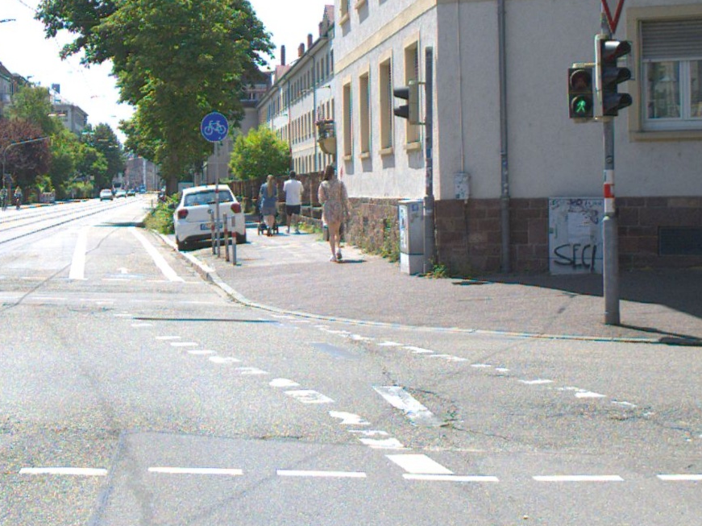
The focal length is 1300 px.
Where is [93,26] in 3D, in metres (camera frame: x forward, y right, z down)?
(52.97, -10.66, -9.34)

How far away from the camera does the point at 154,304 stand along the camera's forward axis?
17.3 meters

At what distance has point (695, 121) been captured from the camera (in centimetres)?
1901

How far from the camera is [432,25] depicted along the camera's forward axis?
1995cm

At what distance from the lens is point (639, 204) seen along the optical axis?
1903cm

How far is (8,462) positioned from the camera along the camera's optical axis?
7.18 meters

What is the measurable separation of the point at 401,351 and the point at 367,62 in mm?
14832

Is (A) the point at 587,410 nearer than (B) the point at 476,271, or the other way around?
(A) the point at 587,410

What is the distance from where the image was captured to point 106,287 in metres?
20.0

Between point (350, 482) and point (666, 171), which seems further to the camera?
point (666, 171)

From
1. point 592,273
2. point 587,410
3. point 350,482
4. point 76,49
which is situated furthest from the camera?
point 76,49

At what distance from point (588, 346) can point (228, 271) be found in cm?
1133

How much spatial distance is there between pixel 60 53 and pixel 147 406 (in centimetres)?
5318

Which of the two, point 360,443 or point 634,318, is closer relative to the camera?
point 360,443

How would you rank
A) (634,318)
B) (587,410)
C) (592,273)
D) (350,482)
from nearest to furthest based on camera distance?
(350,482) < (587,410) < (634,318) < (592,273)

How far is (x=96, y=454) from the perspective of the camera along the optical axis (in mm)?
7386

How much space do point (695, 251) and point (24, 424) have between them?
12.8 m

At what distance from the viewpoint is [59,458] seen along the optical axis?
7.40 meters

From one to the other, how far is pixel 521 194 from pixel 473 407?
34.0 ft

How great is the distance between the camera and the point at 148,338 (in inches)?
514

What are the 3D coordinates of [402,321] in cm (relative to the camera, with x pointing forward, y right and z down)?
(1560, 60, 66)

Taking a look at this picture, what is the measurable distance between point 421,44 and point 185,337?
29.6 feet

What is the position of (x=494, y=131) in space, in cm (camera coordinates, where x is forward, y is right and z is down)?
(1944, 210, -185)
